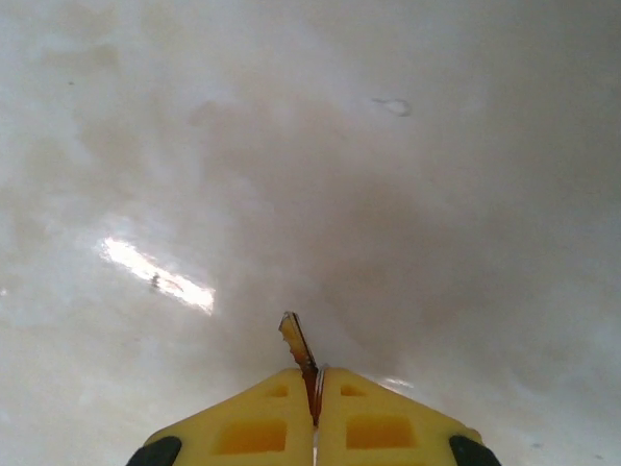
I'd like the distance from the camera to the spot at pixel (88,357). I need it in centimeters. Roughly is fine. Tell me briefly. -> The depth of the spot at pixel (88,357) is 10 cm.
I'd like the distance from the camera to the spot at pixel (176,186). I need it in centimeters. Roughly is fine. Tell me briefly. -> The depth of the spot at pixel (176,186) is 9 cm.
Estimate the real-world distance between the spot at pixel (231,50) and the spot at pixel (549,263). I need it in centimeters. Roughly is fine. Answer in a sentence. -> The distance separating the spot at pixel (231,50) and the spot at pixel (549,263) is roughly 9 cm.
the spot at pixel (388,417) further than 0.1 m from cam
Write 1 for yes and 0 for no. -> 0
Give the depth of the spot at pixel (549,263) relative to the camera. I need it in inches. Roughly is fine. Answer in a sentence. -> The distance from the camera to the spot at pixel (549,263) is 4 in.
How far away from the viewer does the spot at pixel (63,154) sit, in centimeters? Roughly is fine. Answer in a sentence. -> The spot at pixel (63,154) is at a depth of 9 cm.
